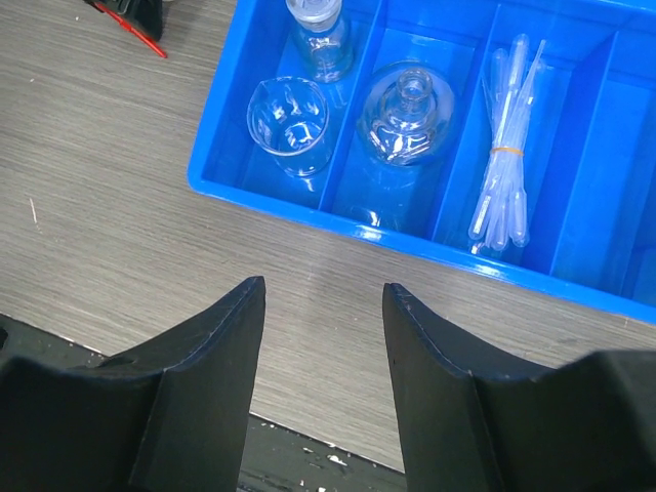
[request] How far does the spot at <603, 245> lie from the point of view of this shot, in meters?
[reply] 0.323 meters.
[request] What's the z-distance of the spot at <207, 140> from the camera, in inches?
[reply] 10.7 inches.
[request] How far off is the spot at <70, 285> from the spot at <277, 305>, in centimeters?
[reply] 19.4 centimeters.
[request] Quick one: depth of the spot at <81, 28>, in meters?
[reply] 0.378 meters.
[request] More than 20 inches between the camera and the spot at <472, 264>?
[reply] No.
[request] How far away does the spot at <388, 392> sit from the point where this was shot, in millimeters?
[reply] 334 millimeters.
